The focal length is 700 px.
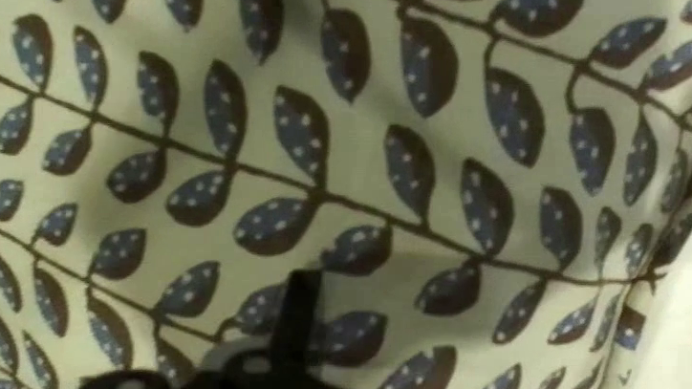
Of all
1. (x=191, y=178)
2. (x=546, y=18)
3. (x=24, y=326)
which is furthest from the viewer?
(x=24, y=326)

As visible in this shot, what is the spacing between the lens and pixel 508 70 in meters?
0.145

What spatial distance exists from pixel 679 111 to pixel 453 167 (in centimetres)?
5.7

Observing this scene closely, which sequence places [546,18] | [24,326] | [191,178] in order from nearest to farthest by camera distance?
[546,18], [191,178], [24,326]

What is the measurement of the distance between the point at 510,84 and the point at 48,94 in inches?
4.66

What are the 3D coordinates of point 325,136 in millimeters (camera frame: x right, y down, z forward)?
(-4, -13, 155)

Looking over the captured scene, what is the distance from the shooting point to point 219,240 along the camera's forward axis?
16.5 cm

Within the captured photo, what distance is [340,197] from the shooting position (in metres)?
0.156

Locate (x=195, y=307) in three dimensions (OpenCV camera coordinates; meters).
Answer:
(-0.036, 0.027, 0.168)

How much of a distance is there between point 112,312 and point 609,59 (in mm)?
133

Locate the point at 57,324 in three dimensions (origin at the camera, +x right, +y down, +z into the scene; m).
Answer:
(-0.078, 0.035, 0.192)

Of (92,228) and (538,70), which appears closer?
(538,70)

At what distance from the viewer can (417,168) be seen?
151mm

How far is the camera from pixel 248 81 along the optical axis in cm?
16.0

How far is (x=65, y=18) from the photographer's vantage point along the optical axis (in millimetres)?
182

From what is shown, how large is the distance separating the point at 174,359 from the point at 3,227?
0.067 meters

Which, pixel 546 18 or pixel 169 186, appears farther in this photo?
pixel 169 186

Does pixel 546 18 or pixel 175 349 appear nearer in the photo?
pixel 546 18

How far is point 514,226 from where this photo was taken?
0.501ft

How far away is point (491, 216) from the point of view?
0.497 ft

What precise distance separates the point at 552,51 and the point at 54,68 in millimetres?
124

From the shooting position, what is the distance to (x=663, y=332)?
0.715 feet

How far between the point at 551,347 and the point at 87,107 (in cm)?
13.0
